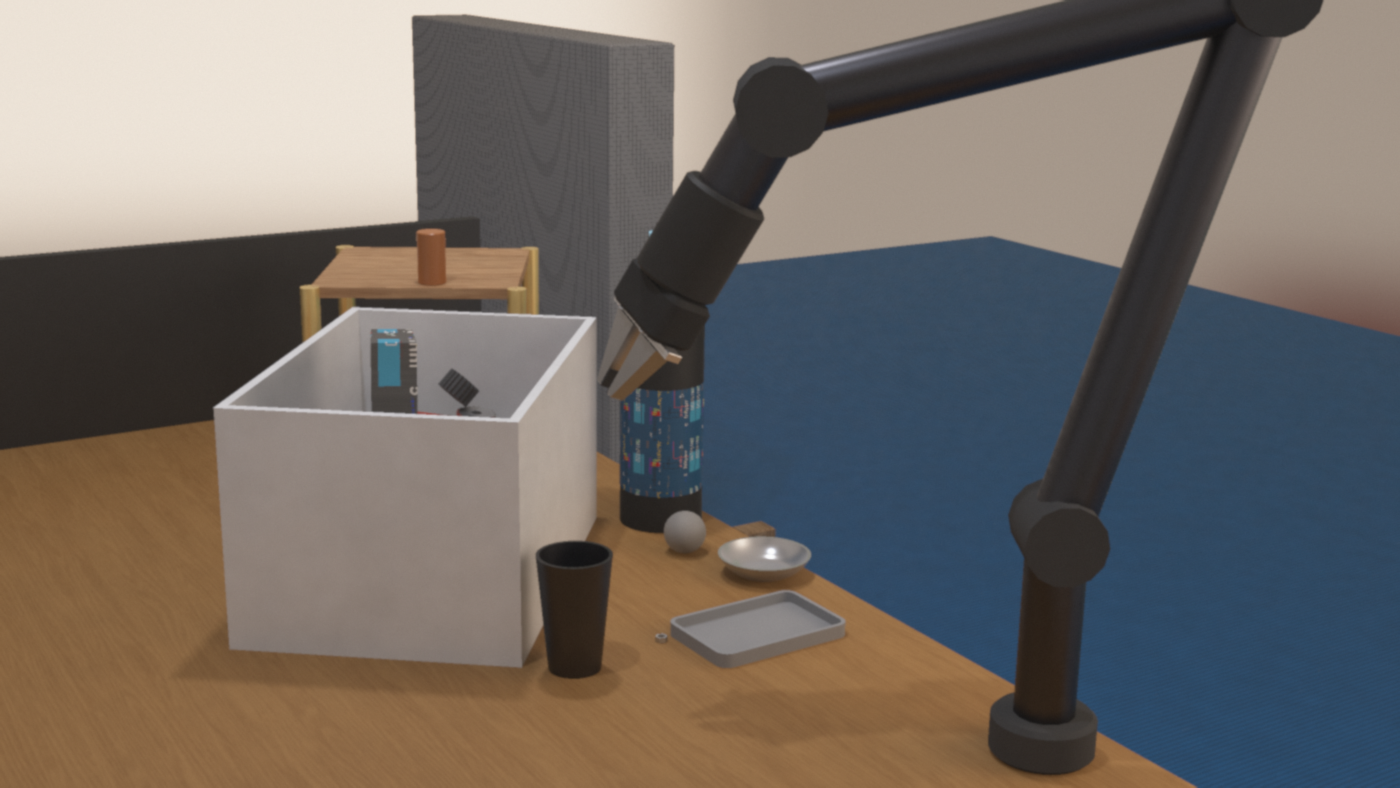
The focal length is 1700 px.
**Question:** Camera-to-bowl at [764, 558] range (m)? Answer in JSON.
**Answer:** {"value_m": 1.70}

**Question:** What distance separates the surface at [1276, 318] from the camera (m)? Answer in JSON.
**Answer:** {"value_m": 6.33}

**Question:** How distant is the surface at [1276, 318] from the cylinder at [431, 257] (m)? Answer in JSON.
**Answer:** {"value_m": 5.12}

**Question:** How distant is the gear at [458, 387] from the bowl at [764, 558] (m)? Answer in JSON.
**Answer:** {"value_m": 0.35}

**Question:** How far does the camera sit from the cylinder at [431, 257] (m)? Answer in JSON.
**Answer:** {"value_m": 1.82}

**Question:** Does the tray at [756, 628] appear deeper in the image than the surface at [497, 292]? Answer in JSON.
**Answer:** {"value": false}

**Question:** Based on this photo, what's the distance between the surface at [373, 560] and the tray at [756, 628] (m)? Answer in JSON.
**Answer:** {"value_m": 0.35}

